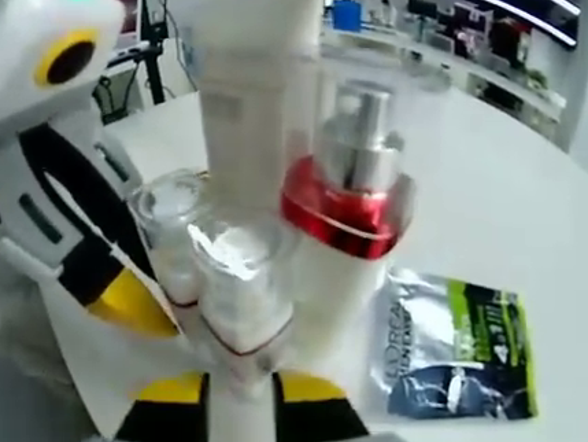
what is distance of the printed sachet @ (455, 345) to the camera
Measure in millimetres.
169 millimetres
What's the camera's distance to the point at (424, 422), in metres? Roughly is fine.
0.13 metres
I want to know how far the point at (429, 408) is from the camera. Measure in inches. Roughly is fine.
5 inches
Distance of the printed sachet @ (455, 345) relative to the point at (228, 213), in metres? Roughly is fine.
0.18 metres
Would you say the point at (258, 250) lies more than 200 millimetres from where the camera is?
no
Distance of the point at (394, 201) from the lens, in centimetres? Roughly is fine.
8 centimetres
